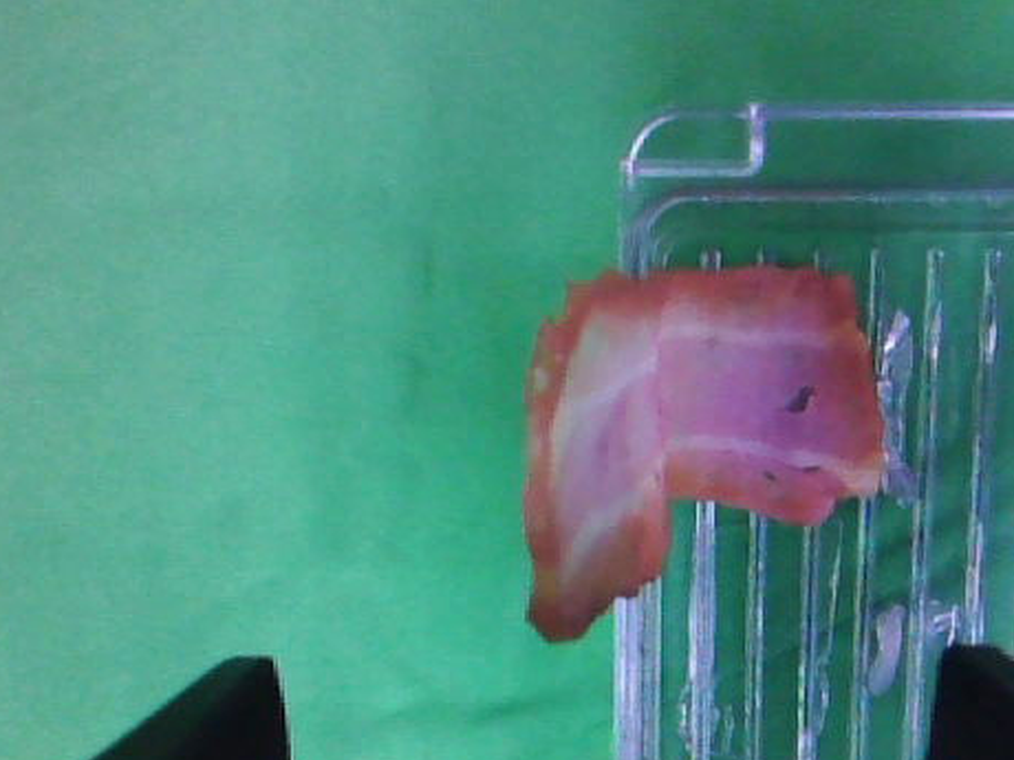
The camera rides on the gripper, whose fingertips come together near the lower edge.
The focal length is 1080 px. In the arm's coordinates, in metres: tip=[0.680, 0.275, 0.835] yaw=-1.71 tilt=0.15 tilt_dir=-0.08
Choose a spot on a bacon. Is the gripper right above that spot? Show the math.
Bacon: pixel (719, 386)
Spot straight below the gripper: (599, 490)
Offset right in the image ~ 0.023 m
Offset up in the image ~ 0.022 m
Image right, in the arm's axes = (cos(yaw), sin(yaw)) = (cos(-1.71), sin(-1.71)) = (-0.139, -0.990)
Image up, in the arm's axes = (-sin(yaw), cos(yaw)) = (0.990, -0.139)
Move = offset right * image right + offset up * image up = 0.023 * (-0.139, -0.990) + 0.022 * (0.990, -0.139) = (0.019, -0.026) m
New position = tip + move = (0.680, 0.275) + (0.019, -0.026) = (0.699, 0.249) m
Length of the move = sqrt(0.019**2 + (-0.026)**2) = 0.032 m
Lined up (within 0.02 m)? 0.032 >= 0.02, so no
